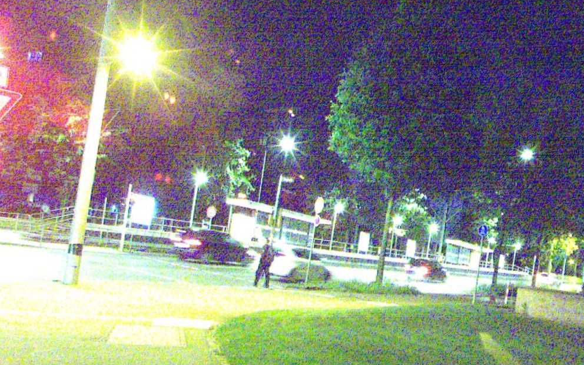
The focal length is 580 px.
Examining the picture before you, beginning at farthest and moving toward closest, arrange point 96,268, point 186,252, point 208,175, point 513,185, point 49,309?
point 208,175, point 513,185, point 186,252, point 96,268, point 49,309

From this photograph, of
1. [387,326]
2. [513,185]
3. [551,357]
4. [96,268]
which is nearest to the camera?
[551,357]

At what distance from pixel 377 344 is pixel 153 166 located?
63.2m

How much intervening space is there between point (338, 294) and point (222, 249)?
10579 millimetres

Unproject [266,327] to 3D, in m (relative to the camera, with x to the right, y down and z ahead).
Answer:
(-0.38, 2.13, 8.83)

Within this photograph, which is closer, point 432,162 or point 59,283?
point 59,283

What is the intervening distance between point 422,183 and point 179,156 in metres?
36.8

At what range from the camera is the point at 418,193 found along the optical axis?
87.1ft

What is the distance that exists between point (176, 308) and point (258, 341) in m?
3.94

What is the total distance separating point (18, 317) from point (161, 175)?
58.8m

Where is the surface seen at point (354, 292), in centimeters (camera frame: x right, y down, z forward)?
(233, 398, 2146)

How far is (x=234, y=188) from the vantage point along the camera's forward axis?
189 feet

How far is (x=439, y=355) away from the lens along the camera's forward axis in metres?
6.17

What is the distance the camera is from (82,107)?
4817 centimetres

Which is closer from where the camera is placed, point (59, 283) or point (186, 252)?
point (59, 283)

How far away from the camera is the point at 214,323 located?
9.78 meters

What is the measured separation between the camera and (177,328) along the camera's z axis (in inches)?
354

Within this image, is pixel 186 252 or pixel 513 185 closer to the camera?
pixel 186 252

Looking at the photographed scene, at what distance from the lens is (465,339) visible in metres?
6.58

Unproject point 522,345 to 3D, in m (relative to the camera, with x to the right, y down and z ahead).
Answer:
(2.64, 1.78, 6.26)

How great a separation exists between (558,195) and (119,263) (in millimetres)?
24538

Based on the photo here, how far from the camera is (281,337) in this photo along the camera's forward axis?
775 cm

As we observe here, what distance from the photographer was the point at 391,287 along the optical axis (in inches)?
930
